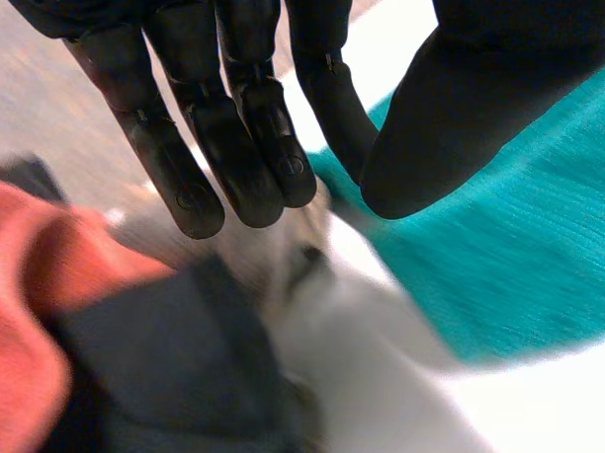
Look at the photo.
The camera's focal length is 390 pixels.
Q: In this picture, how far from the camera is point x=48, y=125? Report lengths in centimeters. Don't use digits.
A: fifty-two centimetres
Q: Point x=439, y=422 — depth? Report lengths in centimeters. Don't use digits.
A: seventeen centimetres
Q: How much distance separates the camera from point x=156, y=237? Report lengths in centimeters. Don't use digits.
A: twenty-four centimetres
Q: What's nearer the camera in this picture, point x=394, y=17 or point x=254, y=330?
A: point x=254, y=330
